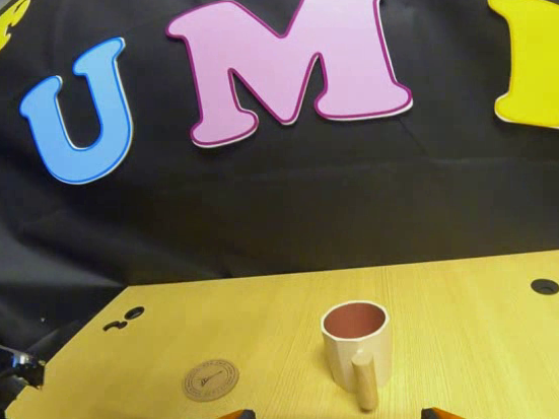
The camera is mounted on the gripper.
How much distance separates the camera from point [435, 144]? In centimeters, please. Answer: 48.8
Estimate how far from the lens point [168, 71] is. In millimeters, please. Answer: 493
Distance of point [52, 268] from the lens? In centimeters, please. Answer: 74.4
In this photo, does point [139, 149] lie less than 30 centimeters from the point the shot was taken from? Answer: Nope
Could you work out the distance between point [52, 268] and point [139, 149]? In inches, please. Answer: 19.9
